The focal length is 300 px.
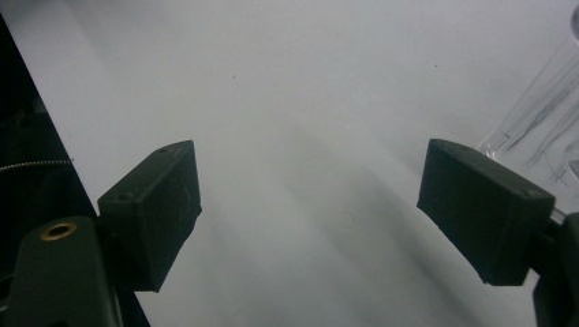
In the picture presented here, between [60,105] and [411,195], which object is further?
[60,105]

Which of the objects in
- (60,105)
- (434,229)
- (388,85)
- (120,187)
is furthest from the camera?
(60,105)

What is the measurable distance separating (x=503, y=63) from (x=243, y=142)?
13.2 centimetres

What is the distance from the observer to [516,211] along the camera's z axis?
64 mm

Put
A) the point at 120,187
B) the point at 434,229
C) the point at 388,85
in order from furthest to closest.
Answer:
the point at 388,85, the point at 434,229, the point at 120,187

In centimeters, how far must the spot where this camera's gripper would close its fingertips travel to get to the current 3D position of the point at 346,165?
3.4

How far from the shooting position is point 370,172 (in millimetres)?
137

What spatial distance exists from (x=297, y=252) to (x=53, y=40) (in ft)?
0.92

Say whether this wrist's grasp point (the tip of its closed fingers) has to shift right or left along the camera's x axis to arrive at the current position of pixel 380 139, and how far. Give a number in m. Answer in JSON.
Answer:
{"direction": "right", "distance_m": 0.034}

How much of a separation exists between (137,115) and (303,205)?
0.421 feet

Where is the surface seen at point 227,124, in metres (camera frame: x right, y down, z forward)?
(-0.035, -0.022, 0.169)

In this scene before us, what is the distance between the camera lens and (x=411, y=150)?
135mm

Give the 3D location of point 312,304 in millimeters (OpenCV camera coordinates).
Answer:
(10, 59, 123)

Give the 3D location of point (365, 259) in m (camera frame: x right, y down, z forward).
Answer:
(0.032, 0.040, 0.123)

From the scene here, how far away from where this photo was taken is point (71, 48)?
241 mm

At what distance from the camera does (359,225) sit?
5.08 inches

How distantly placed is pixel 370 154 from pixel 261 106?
6.6 centimetres

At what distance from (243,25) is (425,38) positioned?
0.368 feet

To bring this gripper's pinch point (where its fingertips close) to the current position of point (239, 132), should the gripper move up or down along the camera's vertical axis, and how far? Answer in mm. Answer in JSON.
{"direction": "up", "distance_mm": 23}

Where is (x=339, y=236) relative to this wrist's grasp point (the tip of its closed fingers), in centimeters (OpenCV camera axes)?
(1.3, 2.6, 1.7)

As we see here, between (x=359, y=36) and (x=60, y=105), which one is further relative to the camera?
(x=60, y=105)

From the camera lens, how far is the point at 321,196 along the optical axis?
5.45 inches

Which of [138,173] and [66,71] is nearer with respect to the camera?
[138,173]

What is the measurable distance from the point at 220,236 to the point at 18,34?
295 millimetres

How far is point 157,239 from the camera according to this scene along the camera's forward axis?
7.5cm

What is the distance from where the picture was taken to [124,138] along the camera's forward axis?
0.19 meters

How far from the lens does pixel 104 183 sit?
178mm
